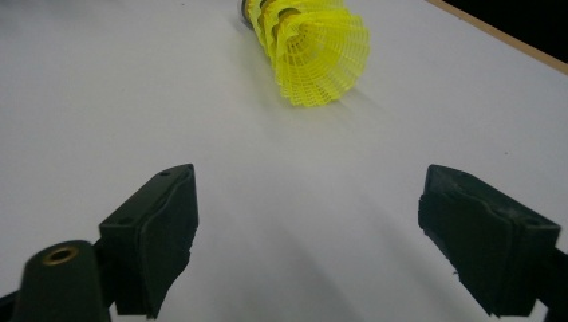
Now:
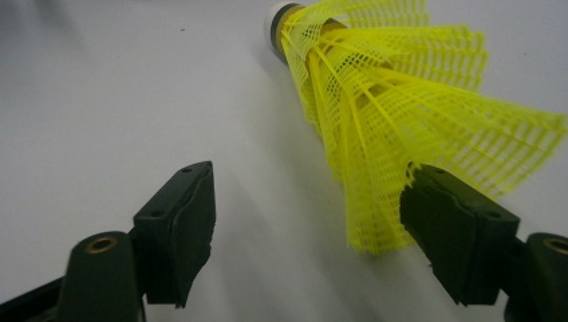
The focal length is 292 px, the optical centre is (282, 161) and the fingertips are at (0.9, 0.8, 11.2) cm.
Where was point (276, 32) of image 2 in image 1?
[246, 5]
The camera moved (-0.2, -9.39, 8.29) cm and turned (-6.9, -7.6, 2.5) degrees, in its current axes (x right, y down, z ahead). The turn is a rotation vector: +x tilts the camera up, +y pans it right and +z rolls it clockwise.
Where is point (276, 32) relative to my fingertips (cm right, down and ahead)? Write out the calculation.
In image 1: (246, 5)
Lens distortion: small
Without the rotation = (246, 5) rotated by (6.9, 7.6, -2.5) degrees = (276, -41)
Parallax in y = -41 - 32 = -73 px
Pixels from centre = -41 - 161 = -202 px
Depth = (focal length · move down - pixels from centre · move ahead) / parallax = (292 · (-9.39) - (-202) · 8.29) / (-73) = (-2741.88 - (-1674.58)) / (-73) = -1067.3 / (-73) = 14.6 cm
Right of the camera = (x - centre x) · depth / focal length = (276 - 282) · 14.6 / 292 = -0.3 cm
Down from the camera = (y - centre y) · depth / focal length = (32 - 161) · 14.6 / 292 = -6.4 cm
Offset = (right, down, depth) - fingertips = (-0.3, -6.4, 14.6) - (0.9, 0.8, 11.2) = (-1.2, -7.2, 3.4) cm
Between the fingers? no
